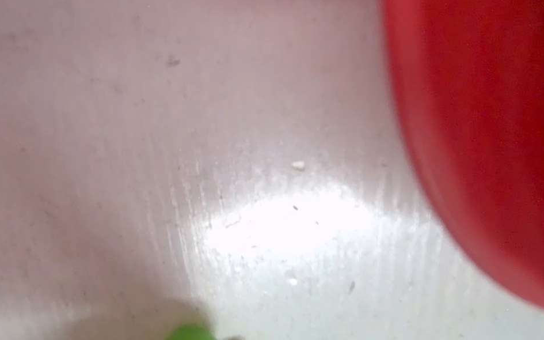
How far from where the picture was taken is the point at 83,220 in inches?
3.32

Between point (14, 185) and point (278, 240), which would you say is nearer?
point (14, 185)

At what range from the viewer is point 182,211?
91mm

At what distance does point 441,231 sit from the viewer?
117 millimetres

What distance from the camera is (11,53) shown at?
67 mm

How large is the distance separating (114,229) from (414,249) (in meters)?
0.081

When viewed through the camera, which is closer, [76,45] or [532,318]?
[76,45]

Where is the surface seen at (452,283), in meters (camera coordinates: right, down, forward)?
(0.050, 0.031, 0.126)

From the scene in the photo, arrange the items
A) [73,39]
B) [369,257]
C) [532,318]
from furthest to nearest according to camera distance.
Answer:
[532,318]
[369,257]
[73,39]

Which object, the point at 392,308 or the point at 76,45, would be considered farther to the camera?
the point at 392,308

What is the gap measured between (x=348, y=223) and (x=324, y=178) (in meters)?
0.015

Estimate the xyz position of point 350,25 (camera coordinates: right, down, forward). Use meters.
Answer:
(0.014, -0.027, 0.085)

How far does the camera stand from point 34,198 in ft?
0.258

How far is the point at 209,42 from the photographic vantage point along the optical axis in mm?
78

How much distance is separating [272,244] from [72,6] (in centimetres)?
7.0

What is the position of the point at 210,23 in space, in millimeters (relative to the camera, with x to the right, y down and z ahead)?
(-13, -27, 77)

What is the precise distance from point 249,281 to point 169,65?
0.190 feet

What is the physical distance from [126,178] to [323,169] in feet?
0.154

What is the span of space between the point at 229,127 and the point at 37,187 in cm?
4.5

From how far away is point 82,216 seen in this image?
84 millimetres

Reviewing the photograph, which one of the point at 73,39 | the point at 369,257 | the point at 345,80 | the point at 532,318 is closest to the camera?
the point at 73,39

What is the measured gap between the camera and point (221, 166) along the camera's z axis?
0.090m

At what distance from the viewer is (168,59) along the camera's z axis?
0.251ft
